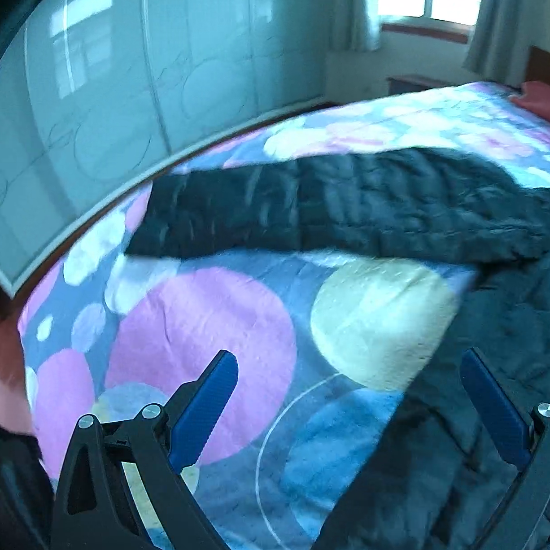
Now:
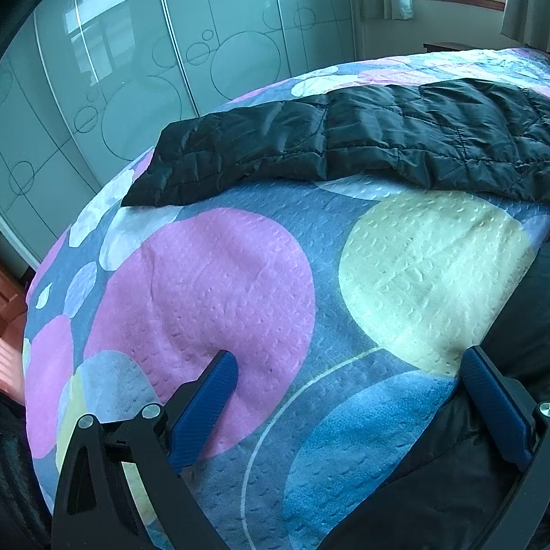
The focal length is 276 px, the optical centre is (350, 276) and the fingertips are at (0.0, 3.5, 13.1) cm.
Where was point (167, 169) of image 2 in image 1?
[163, 224]
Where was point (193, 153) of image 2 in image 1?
[186, 212]
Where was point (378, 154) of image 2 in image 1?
[338, 233]
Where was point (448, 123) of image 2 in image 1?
[396, 196]
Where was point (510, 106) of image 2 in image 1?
[451, 178]
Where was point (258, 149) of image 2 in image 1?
[245, 219]
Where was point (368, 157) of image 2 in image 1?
[330, 235]
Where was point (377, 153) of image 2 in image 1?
[337, 232]
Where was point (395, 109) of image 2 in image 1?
[353, 182]
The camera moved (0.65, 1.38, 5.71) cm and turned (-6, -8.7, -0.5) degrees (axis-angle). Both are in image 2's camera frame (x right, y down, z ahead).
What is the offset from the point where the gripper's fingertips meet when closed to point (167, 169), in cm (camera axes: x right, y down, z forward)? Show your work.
Match in image 1: (163, 224)
Lens distortion: too large to triangulate
Depth: about 18.2 cm
Right of the camera: about -15.5 cm
Down from the camera: about -9.1 cm
From the fingertips = (right, down, depth) - fingertips = (-15.5, -9.1, 18.2) - (0.0, 3.5, 13.1) = (-15.5, -12.6, 5.1) cm
Between the fingers? no
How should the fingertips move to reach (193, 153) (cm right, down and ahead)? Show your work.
Match in image 1: (186, 212)
Lens distortion: too large to triangulate
Depth: about 18.3 cm
Right of the camera: about -13.0 cm
Down from the camera: about -10.1 cm
From the fingertips = (right, down, depth) - fingertips = (-13.0, -10.1, 18.3) - (0.0, 3.5, 13.1) = (-13.0, -13.6, 5.2) cm
Between the fingers? no
